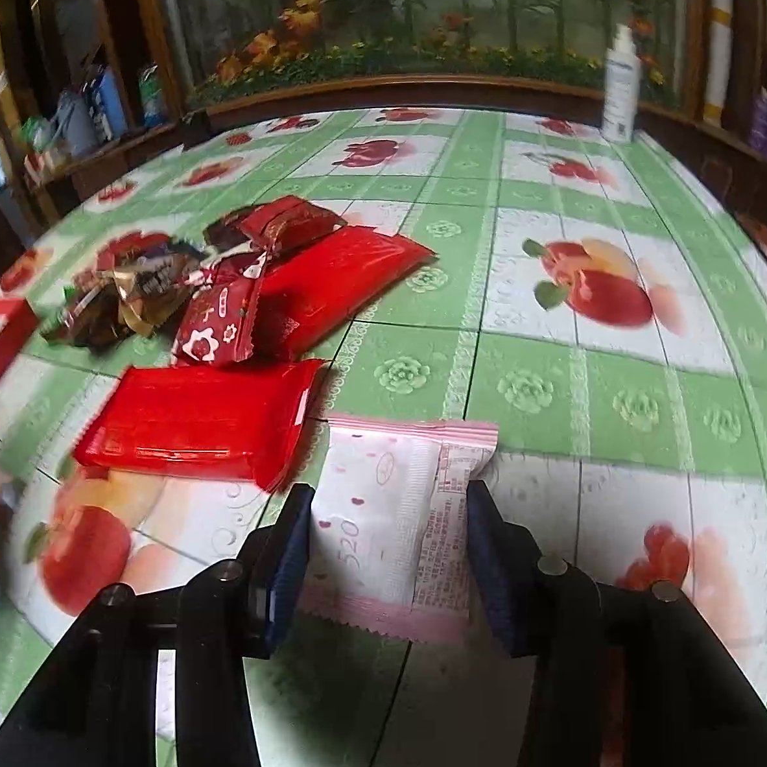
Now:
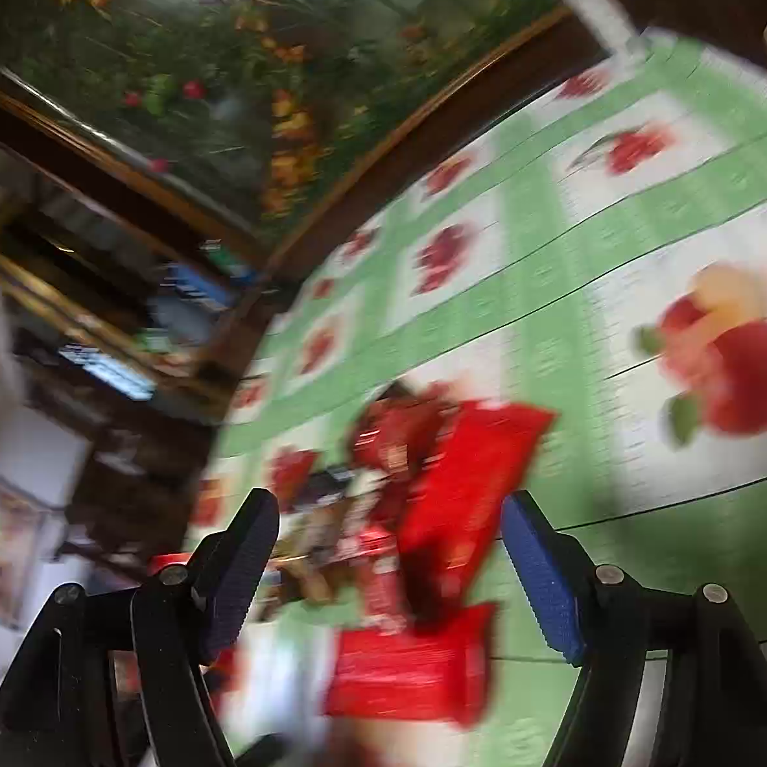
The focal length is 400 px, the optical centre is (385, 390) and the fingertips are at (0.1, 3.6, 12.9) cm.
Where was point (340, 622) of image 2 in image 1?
[133, 367]
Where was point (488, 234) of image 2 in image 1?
[425, 155]
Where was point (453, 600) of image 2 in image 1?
[292, 347]
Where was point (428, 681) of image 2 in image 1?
[237, 416]
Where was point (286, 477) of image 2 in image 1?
[126, 246]
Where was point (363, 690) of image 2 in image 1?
[139, 425]
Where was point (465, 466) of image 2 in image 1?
[343, 256]
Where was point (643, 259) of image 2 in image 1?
[550, 214]
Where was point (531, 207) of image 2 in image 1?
[473, 158]
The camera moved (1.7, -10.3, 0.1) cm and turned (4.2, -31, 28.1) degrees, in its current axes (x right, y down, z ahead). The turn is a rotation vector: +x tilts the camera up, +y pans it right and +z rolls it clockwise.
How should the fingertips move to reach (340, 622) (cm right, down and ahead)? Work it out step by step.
Match in image 1: (133, 367)
Lens distortion: too large to triangulate
Estimated depth: about 22.3 cm
Right of the camera: about -2.9 cm
Down from the camera: about 14.8 cm
From the fingertips = (right, down, depth) - fingertips = (-2.9, 14.8, 22.3) - (0.1, 3.6, 12.9) = (-3.0, 11.2, 9.4) cm
Between the fingers? no
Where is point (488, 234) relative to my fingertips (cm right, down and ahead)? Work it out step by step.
Match in image 1: (425, 155)
Lens distortion: too large to triangulate
Estimated depth: about 31.0 cm
Right of the camera: about 8.6 cm
Down from the camera: about -13.1 cm
From the fingertips = (right, down, depth) - fingertips = (8.6, -13.1, 31.0) - (0.1, 3.6, 12.9) = (8.5, -16.7, 18.1) cm
Between the fingers? no
